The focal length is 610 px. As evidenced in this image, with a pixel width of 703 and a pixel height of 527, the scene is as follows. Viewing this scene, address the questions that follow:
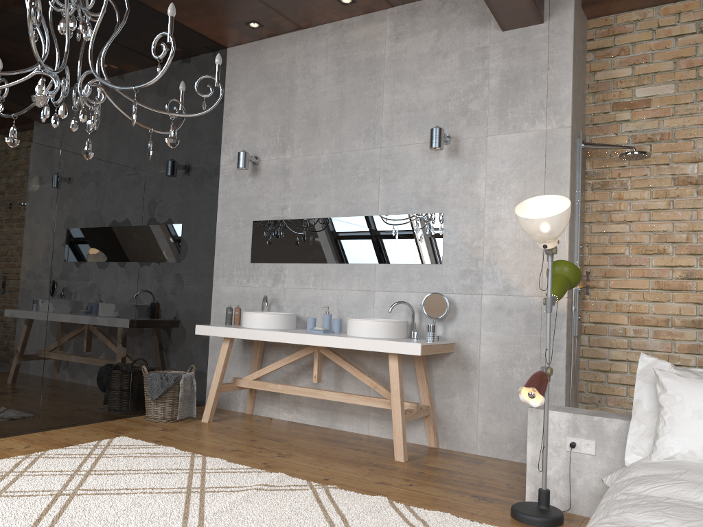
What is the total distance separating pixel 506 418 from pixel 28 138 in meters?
3.77

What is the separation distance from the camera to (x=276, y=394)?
5.15 metres

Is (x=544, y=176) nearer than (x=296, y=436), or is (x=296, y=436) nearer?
(x=544, y=176)

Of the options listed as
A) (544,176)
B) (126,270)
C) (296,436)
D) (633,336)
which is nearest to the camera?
(633,336)

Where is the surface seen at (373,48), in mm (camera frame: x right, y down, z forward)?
(180, -1734, 4906)

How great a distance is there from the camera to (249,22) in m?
5.24

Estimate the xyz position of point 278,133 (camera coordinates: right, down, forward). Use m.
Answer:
(-0.64, -1.15, 5.37)

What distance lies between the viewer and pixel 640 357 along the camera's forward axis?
2.94m

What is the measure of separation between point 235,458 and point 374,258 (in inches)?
71.4

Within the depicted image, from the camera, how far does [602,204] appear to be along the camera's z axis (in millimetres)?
3286

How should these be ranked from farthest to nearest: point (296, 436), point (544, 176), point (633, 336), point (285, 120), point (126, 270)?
1. point (285, 120)
2. point (126, 270)
3. point (296, 436)
4. point (544, 176)
5. point (633, 336)

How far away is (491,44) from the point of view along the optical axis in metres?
4.37

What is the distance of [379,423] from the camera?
4604 millimetres

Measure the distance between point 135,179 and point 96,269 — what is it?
81cm

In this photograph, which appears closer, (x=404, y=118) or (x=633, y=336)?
(x=633, y=336)

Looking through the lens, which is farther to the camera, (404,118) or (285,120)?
(285,120)

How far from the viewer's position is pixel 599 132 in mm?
3322

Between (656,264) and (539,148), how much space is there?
131cm

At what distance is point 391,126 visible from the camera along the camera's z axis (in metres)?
4.76

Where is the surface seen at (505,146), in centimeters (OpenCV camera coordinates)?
(108, -82, 426)

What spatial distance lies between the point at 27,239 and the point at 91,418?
142 cm

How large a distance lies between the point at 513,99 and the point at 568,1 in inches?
33.9

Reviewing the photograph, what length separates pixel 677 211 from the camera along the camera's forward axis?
3.09m
